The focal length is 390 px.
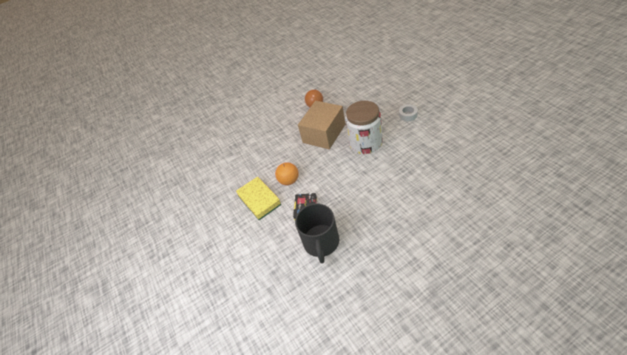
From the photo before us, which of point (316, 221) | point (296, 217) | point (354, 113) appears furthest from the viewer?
point (354, 113)

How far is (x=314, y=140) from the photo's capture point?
3.456 feet

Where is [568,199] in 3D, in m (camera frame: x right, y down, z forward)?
(0.544, 0.047, 0.828)

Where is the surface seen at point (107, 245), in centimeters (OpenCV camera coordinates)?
(-51.8, 17.0, 97.5)

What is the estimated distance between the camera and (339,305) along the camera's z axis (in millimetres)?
767

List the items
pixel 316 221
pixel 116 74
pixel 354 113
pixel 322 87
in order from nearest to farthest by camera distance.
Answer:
pixel 316 221 → pixel 354 113 → pixel 322 87 → pixel 116 74

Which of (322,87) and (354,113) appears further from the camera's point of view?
(322,87)

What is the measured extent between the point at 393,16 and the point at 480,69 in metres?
0.44

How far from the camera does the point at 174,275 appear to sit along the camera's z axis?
0.88 metres

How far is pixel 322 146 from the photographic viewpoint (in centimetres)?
105.4

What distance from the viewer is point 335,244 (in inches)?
32.94

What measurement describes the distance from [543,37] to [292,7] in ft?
3.13

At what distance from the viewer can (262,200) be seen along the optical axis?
94.6cm

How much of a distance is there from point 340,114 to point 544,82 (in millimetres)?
573

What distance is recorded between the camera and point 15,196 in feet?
3.81

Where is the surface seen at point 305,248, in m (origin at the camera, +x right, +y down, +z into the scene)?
(-0.017, 0.156, 0.846)

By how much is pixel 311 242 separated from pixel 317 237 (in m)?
0.02

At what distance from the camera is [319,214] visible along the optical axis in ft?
2.82

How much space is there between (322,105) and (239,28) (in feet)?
2.46

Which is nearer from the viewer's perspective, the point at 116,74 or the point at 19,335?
the point at 19,335

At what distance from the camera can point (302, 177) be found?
39.58 inches

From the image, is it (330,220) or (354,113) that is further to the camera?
(354,113)

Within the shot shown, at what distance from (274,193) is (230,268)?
219 mm
